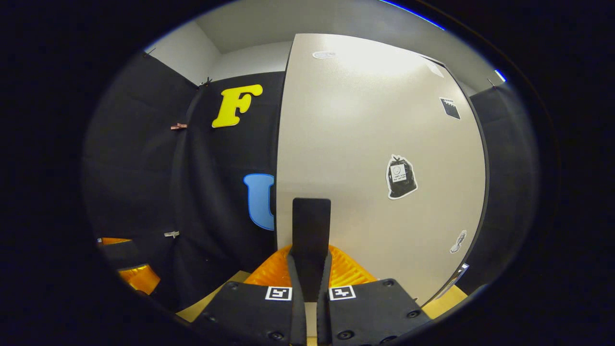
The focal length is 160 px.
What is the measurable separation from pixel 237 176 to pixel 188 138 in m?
0.489

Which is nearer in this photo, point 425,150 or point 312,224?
point 312,224

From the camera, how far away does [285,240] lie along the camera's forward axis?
15.6 centimetres

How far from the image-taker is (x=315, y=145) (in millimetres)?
173

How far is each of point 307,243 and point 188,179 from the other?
0.904 meters

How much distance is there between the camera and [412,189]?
0.161 metres

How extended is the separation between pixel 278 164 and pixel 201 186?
0.755 m

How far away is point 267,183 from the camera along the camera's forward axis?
0.663 metres

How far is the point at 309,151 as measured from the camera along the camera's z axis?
0.172 metres

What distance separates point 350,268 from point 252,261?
0.748 metres

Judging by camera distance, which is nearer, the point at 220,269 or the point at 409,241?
the point at 409,241

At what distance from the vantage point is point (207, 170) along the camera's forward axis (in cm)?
69.9

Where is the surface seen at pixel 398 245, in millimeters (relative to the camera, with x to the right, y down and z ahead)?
(116, 102, 158)

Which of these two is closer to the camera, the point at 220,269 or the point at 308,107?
the point at 308,107

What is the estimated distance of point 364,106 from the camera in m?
0.176

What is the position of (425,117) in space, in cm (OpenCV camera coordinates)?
(17.2, -10.0, 16.3)

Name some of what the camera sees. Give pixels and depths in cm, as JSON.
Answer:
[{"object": "cabinet door", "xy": [379, 158], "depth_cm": 16.8}]

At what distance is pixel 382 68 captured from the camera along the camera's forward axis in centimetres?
18.0
